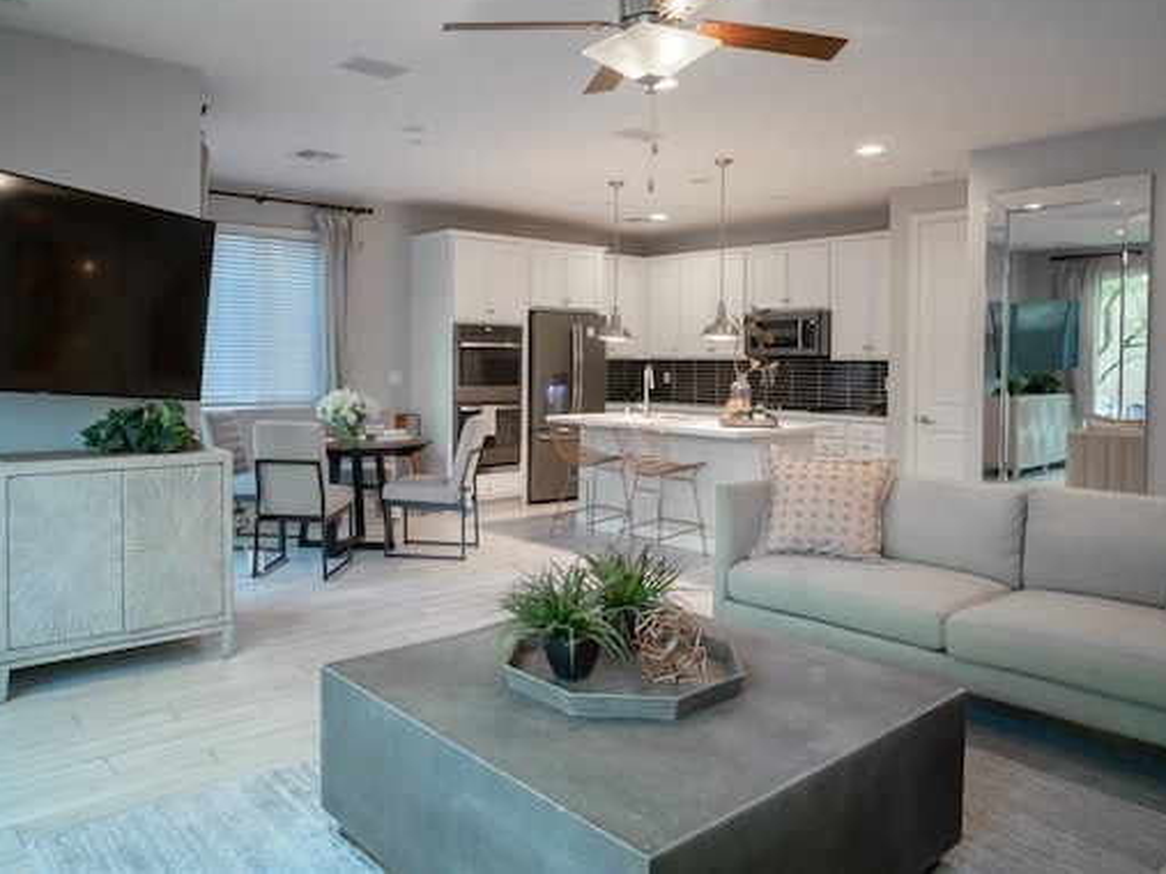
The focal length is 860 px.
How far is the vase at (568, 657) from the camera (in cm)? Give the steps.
Edge pixels: (542, 649), (600, 649)
Actual size ≈ 15.1 cm
Size in the image = 600 − 542 = 58 px
Distance = focal length × actual size / size in the image = 860 × 15.1 / 58 = 223.9 cm
